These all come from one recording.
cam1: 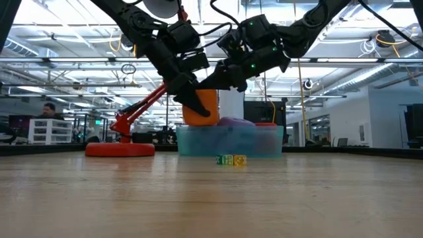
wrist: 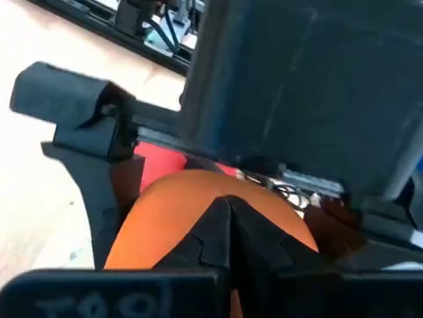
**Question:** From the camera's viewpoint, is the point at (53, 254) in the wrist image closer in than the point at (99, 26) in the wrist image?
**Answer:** Yes

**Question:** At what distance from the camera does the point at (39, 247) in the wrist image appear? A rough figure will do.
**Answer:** The camera is 0.21m from the point at (39, 247) in the wrist image.

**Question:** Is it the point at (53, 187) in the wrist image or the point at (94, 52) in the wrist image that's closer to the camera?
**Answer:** I'd say the point at (53, 187) in the wrist image.

